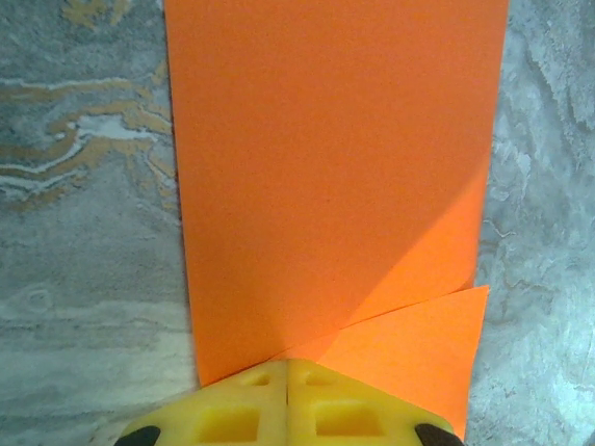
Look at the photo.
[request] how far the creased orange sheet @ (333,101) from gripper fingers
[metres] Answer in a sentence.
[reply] The gap between the jaw tips and the creased orange sheet @ (333,101) is about 0.06m.
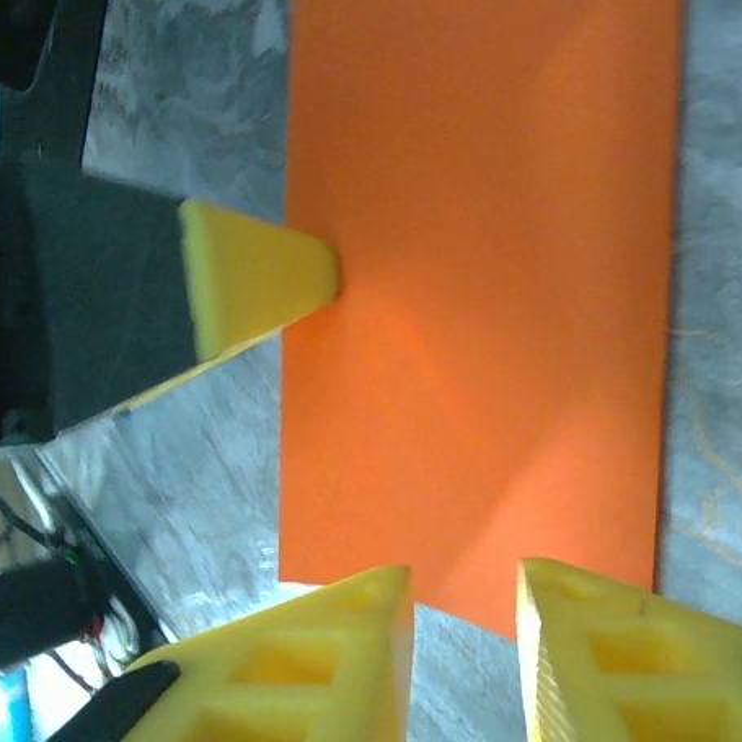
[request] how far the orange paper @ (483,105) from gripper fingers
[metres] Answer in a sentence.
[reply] The gap between the jaw tips and the orange paper @ (483,105) is about 0.10m.
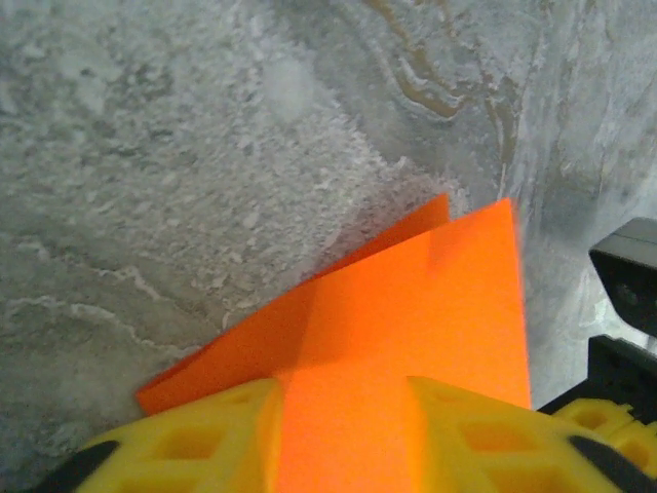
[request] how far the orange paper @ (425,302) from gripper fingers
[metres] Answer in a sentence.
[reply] The gap between the jaw tips and the orange paper @ (425,302) is about 0.04m.
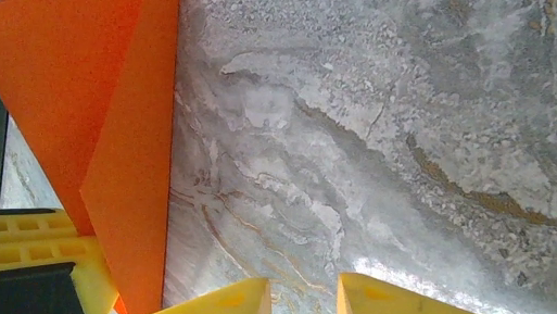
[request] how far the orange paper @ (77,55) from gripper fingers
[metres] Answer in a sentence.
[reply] The gap between the jaw tips and the orange paper @ (77,55) is about 0.13m.
